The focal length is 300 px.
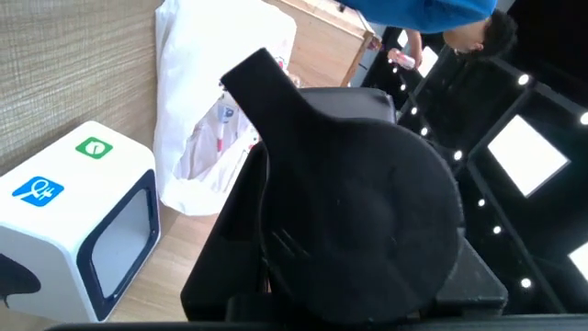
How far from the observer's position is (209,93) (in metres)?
0.27

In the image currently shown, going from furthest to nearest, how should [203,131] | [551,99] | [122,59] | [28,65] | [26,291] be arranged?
[551,99] > [203,131] > [122,59] > [26,291] > [28,65]

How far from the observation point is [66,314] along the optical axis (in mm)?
206

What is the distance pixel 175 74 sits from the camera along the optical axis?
271 millimetres

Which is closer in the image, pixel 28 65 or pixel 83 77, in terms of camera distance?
pixel 28 65

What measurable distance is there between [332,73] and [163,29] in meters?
0.56

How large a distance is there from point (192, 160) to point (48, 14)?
371mm

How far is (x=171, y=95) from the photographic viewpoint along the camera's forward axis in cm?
27.2

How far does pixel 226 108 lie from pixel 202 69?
238mm

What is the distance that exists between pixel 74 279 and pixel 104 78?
0.459 feet

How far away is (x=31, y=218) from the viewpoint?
0.508 ft

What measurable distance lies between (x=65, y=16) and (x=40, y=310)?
0.19m

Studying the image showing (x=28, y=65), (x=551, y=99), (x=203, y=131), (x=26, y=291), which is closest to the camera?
(x=28, y=65)

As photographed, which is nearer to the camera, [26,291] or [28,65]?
[28,65]

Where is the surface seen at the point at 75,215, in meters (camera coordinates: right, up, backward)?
(-0.119, -0.029, -0.163)

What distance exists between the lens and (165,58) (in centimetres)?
27.1

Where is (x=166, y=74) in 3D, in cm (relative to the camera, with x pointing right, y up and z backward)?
(-11.4, 8.0, -27.2)

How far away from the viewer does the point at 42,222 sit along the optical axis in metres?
0.15

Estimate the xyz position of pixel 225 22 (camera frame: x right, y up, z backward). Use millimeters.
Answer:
(-60, 126, -269)

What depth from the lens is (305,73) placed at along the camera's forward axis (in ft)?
2.56

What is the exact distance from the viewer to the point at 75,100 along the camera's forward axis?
0.20 metres

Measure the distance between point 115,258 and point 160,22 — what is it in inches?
7.80

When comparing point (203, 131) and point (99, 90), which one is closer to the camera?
point (99, 90)
